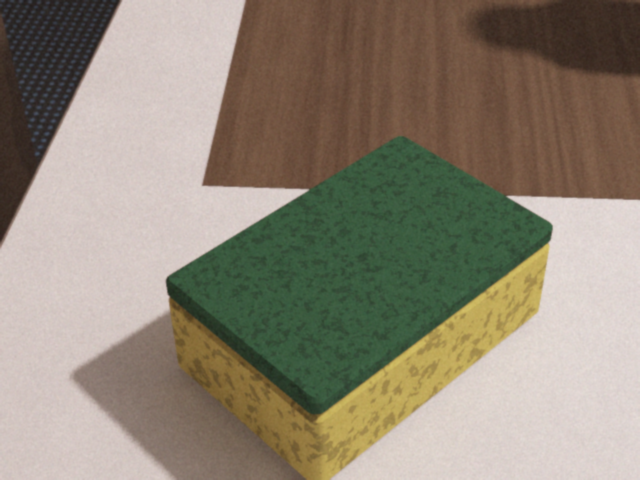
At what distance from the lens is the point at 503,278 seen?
28.6 centimetres

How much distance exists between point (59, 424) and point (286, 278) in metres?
0.07

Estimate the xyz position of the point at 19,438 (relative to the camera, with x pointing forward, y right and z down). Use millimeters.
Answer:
(284, -78, 52)

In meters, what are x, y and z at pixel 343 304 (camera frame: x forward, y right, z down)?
(0.270, 0.006, 0.016)

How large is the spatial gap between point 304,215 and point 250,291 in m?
0.03

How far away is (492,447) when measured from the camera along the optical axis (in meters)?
0.28

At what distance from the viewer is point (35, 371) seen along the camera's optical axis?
0.30 metres

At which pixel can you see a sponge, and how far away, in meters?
(357, 302), 0.270 meters

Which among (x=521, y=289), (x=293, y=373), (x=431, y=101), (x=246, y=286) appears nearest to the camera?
(x=293, y=373)

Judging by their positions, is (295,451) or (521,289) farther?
(521,289)

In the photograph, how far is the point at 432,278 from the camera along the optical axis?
276mm

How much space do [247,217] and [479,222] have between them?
8.6 centimetres

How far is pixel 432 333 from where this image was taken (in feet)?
0.89

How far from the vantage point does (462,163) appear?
0.37 metres

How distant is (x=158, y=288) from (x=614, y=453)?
0.14m

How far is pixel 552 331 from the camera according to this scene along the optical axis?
0.31 meters

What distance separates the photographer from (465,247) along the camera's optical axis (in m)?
0.28

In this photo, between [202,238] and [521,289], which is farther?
[202,238]
